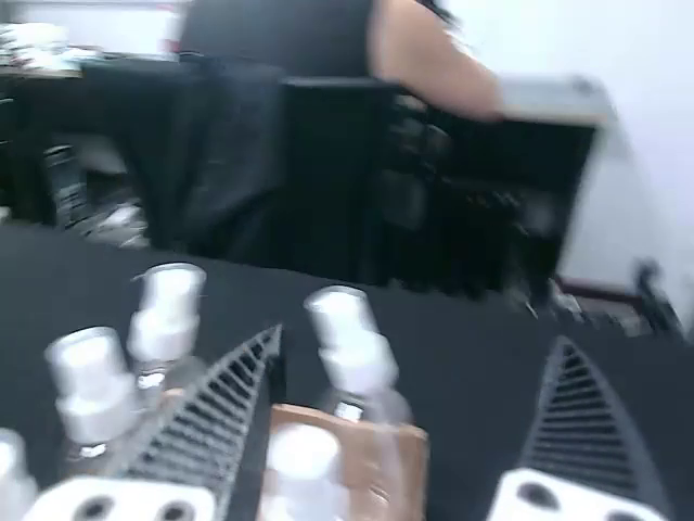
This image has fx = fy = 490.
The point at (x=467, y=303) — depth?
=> about 418 millimetres
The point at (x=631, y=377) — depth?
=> about 345 millimetres
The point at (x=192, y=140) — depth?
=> about 633 millimetres
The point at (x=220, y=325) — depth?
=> about 396 millimetres
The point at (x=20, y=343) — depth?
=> about 383 millimetres
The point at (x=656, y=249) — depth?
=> about 1408 millimetres
